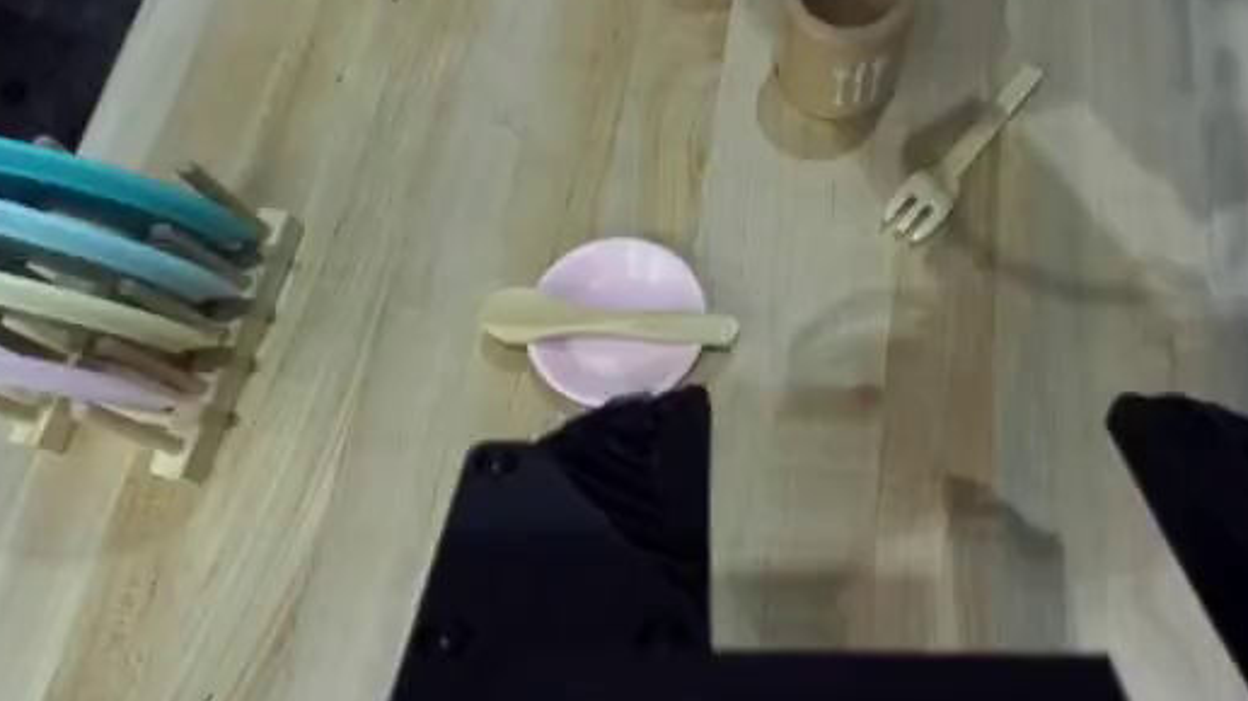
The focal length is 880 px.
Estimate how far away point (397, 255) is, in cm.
41.2
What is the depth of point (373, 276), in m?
0.41
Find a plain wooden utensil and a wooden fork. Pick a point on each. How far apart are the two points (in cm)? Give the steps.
Plain wooden utensil: at (613, 325), depth ≈ 37.8 cm
Wooden fork: at (958, 155), depth ≈ 41.2 cm
Offset across the image ≈ 17.7 cm
Depth offset = 41.2 − 37.8 = 3.4 cm
Straight-line distance = √(offset across the image² + depth offset²) = √(17.7² + 3.4²) = 18.0 cm
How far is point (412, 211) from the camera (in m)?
0.42
